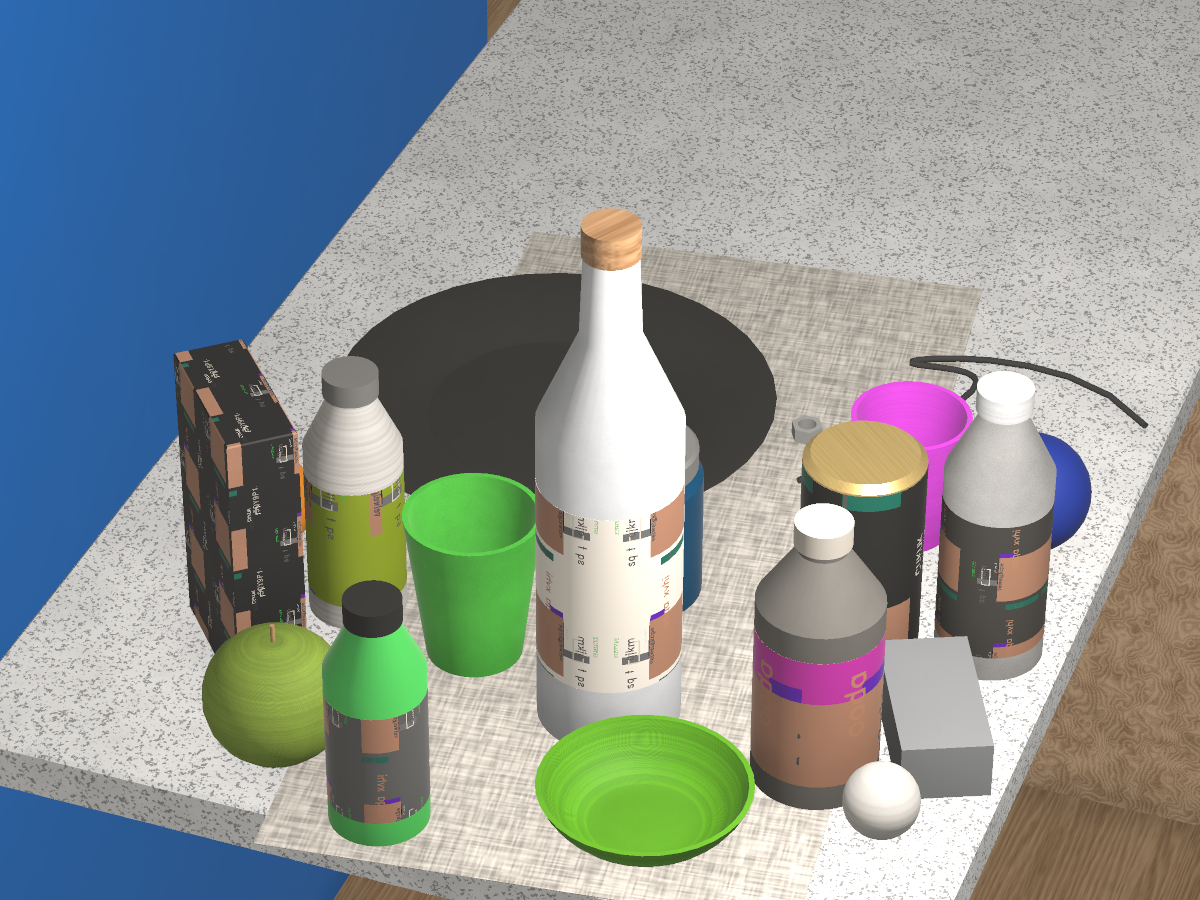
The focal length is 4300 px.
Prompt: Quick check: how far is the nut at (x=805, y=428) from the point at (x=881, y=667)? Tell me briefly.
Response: About 33 cm.

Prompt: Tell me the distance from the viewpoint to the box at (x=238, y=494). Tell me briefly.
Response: Roughly 219 cm.

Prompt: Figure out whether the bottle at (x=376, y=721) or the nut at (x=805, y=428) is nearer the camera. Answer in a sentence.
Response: The bottle is closer.

